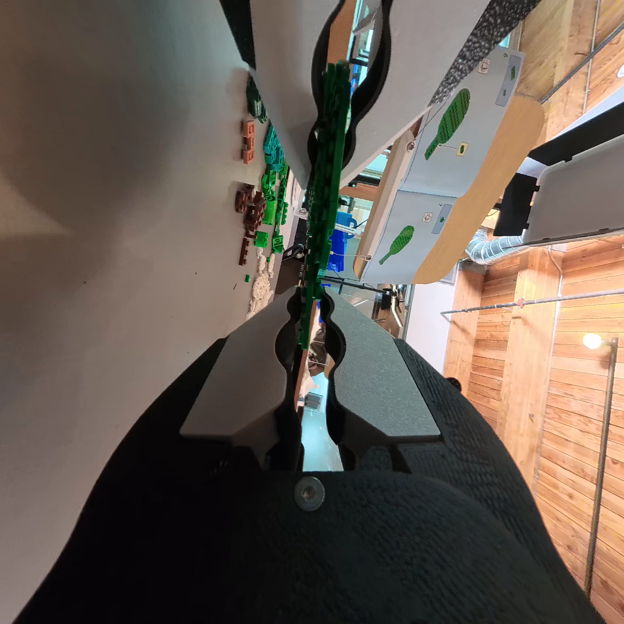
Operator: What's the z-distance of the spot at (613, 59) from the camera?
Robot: Approximately 2.76 metres.
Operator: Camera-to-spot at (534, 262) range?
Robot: Approximately 2.84 metres.
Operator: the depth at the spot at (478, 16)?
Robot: Approximately 0.07 metres.
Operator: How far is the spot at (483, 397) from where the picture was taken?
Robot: Approximately 3.61 metres.
